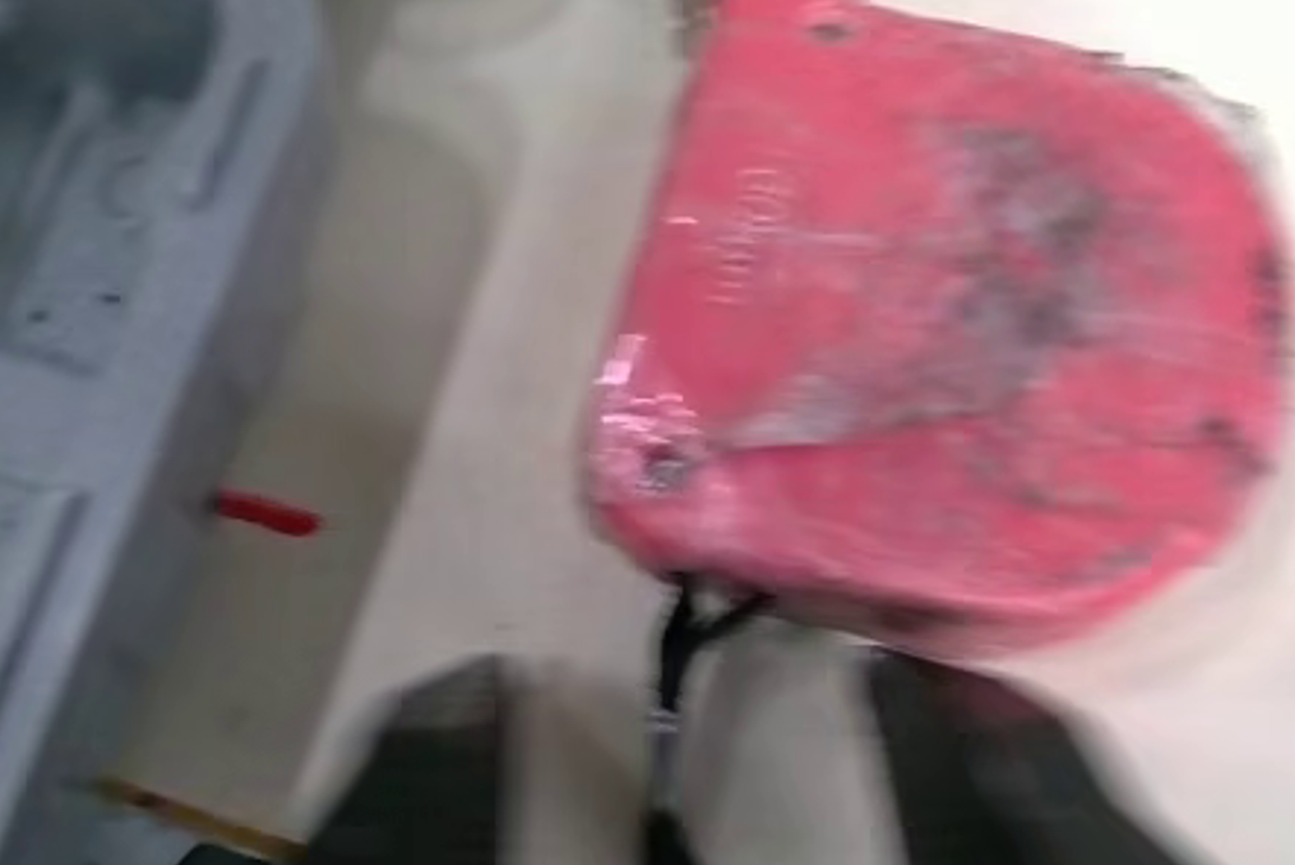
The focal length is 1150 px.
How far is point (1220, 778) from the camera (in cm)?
10.2
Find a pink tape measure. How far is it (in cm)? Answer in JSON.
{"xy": [941, 391], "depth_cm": 8.8}
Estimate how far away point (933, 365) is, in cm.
8.9
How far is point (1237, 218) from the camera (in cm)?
9.6
